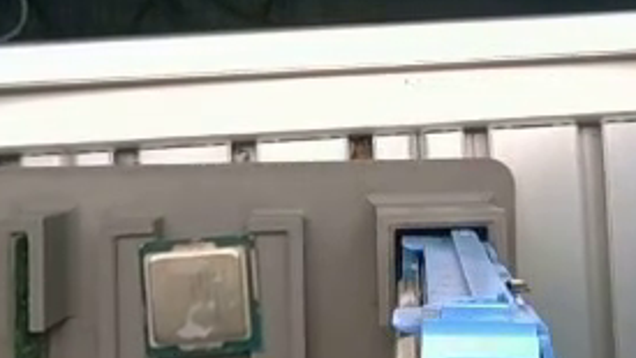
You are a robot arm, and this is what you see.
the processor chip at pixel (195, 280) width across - 3 cm
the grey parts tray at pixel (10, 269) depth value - 28 cm
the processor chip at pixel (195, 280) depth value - 29 cm
